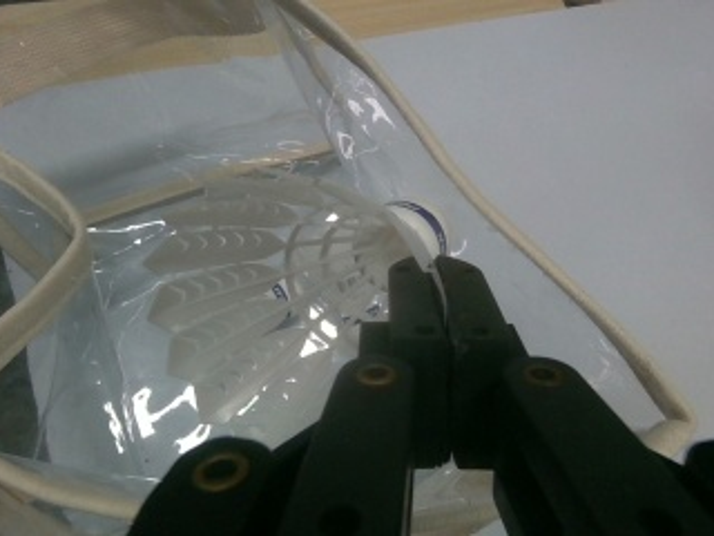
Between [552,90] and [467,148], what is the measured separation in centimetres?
11.3

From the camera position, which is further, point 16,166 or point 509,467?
point 16,166

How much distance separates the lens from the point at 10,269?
11.67 inches

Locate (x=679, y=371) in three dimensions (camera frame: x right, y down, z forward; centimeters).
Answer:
(24.4, 7.9, 35.1)

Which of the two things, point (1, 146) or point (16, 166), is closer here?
point (16, 166)

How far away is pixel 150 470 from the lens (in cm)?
27.5

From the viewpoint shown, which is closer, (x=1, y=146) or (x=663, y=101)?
(x=1, y=146)

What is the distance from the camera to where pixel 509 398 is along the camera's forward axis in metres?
0.068

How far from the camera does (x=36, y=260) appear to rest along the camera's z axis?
256mm

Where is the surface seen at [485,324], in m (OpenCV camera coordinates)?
(0.023, 0.010, 0.084)

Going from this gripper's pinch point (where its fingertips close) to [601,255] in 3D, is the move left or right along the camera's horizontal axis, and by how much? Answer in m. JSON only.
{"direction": "right", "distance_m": 0.177}

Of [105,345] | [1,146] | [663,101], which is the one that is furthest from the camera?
[663,101]

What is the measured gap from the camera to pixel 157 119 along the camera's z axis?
0.345 metres

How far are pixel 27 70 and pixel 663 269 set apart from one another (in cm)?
44.6

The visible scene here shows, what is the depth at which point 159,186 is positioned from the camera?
329mm

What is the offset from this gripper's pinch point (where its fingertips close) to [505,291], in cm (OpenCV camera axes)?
(9.6, 1.1, 24.7)

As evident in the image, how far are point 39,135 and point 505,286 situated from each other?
1.110ft

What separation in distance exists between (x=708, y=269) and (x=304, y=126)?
35.0cm

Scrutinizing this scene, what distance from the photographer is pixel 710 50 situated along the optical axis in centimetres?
48.0

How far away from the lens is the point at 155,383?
291 mm

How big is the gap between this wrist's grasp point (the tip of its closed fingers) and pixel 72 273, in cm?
10.6

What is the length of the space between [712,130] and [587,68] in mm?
137

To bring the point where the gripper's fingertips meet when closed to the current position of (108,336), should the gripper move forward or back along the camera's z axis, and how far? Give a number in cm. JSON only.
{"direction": "forward", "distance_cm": 18.4}

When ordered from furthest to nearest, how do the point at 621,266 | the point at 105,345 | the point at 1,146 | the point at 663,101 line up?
the point at 663,101 → the point at 621,266 → the point at 1,146 → the point at 105,345

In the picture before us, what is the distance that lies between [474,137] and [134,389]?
0.997ft

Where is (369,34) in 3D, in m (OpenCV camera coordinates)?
(0.012, -0.208, 0.429)

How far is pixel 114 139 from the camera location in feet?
1.097
